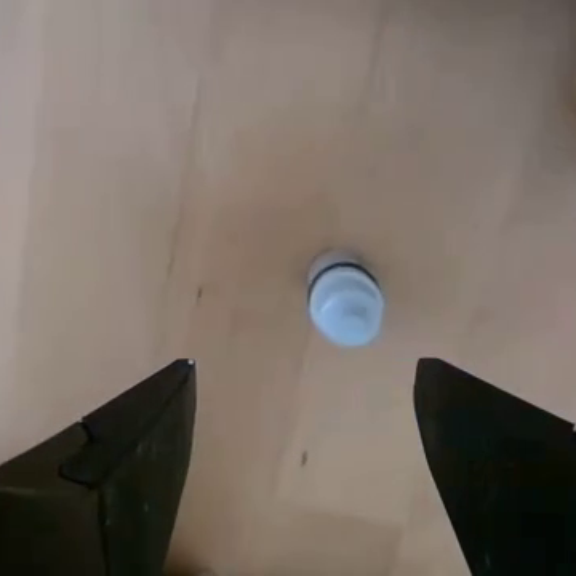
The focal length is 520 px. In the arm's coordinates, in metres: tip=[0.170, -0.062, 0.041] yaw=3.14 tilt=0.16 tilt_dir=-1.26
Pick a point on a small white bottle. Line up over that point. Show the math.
Small white bottle: pixel (344, 300)
Where the gripper would land: (284, 318)
Error right in the image ≈ 0.013 m
Error up in the image ≈ 0.014 m
Image right, in the arm's axes = (cos(yaw), sin(yaw)) = (cos(3.14), sin(3.14)) = (-1.000, 0.002)
Image up, in the arm's axes = (-sin(yaw), cos(yaw)) = (-0.002, -1.000)
Move = error right × image right + error up × image up = 0.013 × (-1.000, 0.002) + 0.014 × (-0.002, -1.000) = (-0.013, -0.014) m
New position = tip + move = (0.170, -0.062) + (-0.013, -0.014) = (0.157, -0.076) m
Distance to move = √((-0.013)² + (-0.014)²) = 0.019 m
Lined up before the move (within 0.02 m)? 0.019 < 0.02, so yes
